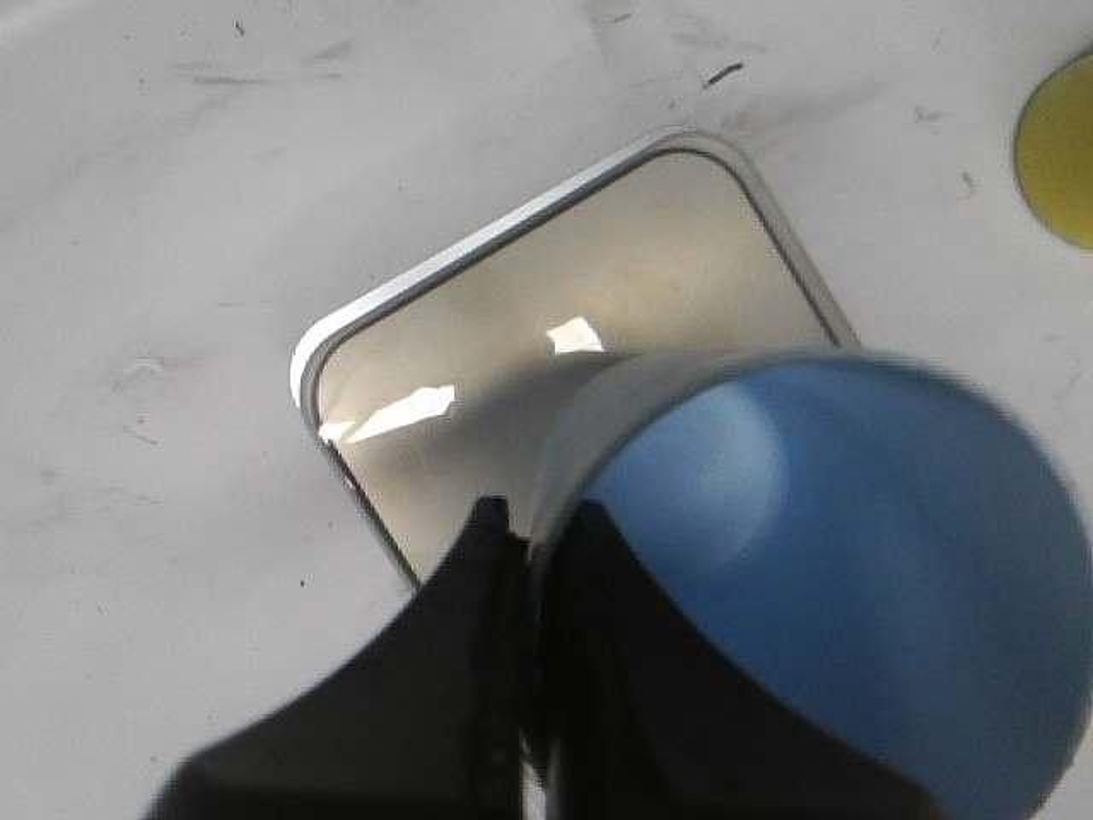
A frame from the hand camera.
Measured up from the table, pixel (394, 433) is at 0.040 m.
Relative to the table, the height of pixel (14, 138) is 0.000 m.
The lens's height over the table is 0.263 m.
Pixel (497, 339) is 0.042 m above the table.
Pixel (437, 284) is 0.042 m above the table.
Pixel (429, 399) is 0.041 m above the table.
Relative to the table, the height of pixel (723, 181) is 0.039 m.
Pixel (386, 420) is 0.040 m above the table.
